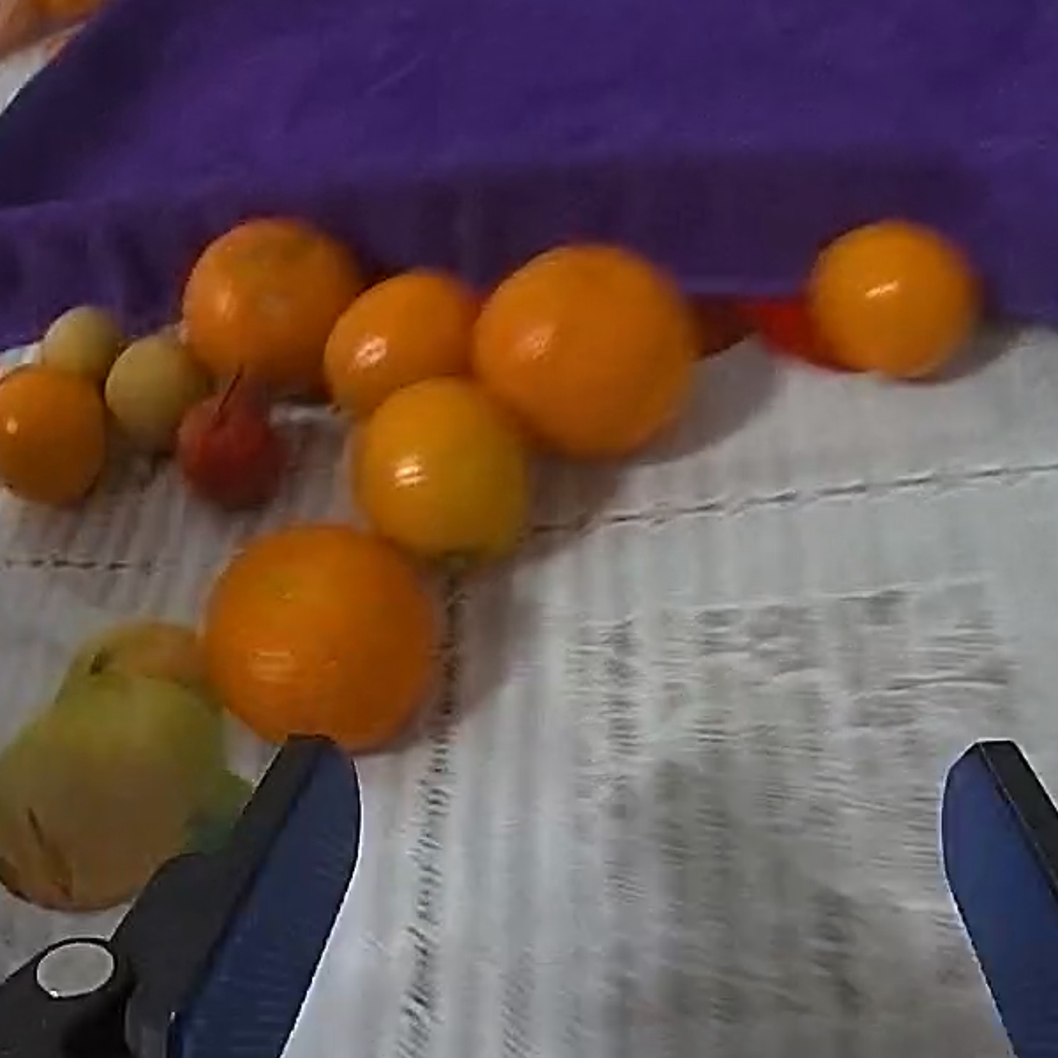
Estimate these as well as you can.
Query: How wide does the oranges at 450,406 measure? Reply in plain English.
Result: The oranges at 450,406: about 3 cm.
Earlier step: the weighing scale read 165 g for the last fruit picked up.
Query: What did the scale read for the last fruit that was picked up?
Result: The scale read 165 g.
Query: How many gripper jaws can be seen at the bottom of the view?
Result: There are two gripper jaws in view.
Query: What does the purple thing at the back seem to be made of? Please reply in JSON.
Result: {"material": "fabric"}
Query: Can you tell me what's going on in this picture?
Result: A gripper with two blue-faced jaws is reaching toward a group of round orange fruits and a few other fruits on a pale striped cloth, with a purple cloth behind them.
